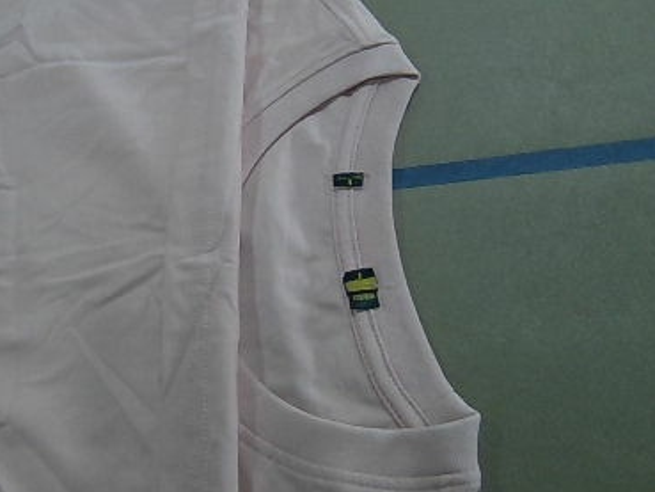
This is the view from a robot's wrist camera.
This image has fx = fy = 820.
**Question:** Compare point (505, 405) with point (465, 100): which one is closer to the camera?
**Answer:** point (505, 405)

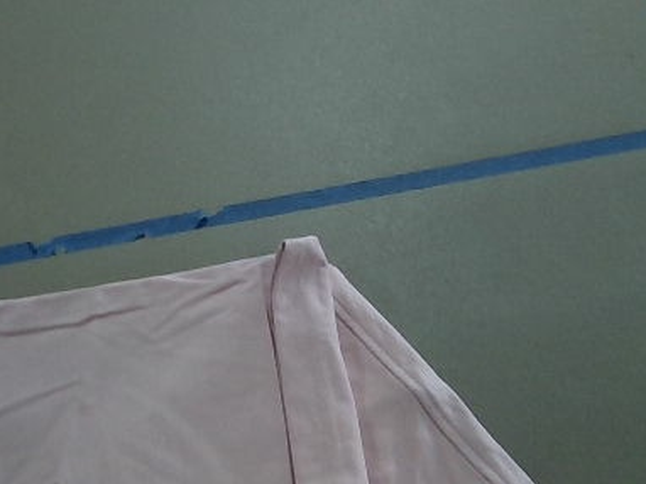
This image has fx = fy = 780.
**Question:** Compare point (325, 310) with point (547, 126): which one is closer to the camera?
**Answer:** point (325, 310)

